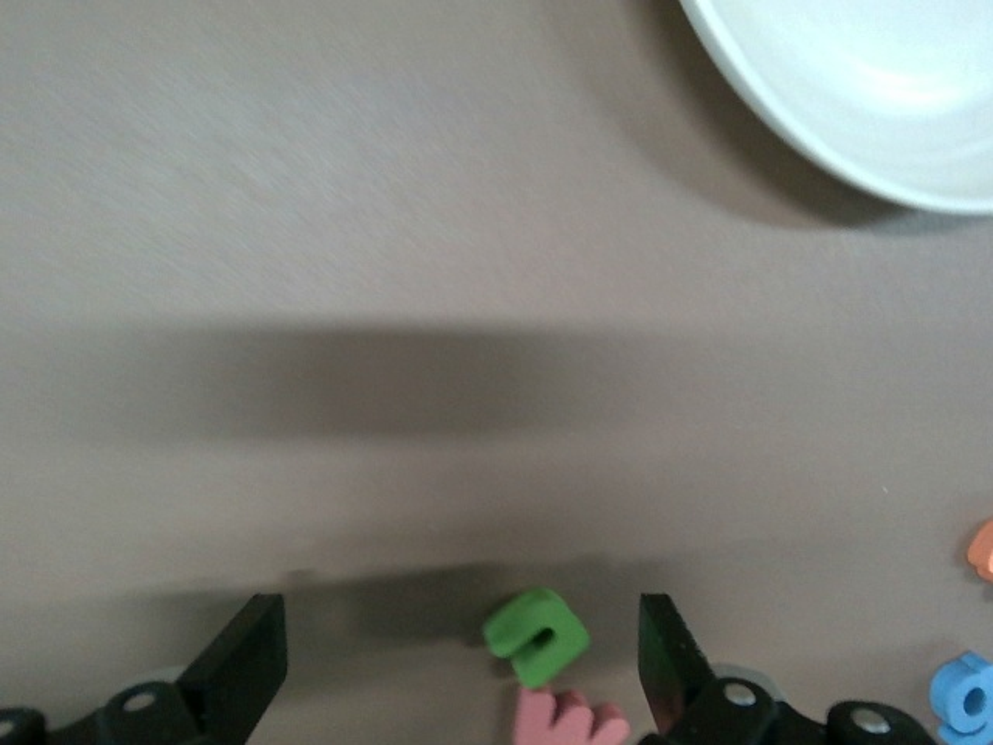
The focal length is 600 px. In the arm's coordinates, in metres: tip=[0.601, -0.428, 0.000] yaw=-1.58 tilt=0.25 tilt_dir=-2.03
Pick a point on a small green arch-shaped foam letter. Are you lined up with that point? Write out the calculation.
Small green arch-shaped foam letter: at (536, 634)
Going straight down, the gripper lands at: (458, 591)
Gap right in the image ≈ 0.022 m
Gap up in the image ≈ -0.016 m
Image right, in the arm's axes = (cos(yaw), sin(yaw)) = (cos(-1.58), sin(-1.58)) = (-0.009, -1.000)
Image up, in the arm's axes = (-sin(yaw), cos(yaw)) = (1.000, -0.009)
Move = gap right × image right + gap up × image up = 0.022 × (-0.009, -1.000) + (-0.016) × (1.000, -0.009) = (-0.016, -0.022) m
Goal = tip + move = (0.601, -0.428) + (-0.016, -0.022) = (0.585, -0.450) m
Length of the move = √((-0.016)² + (-0.022)²) = 0.027 m
Lined up (within 0.02 m)? 0.027 ≥ 0.02, so no
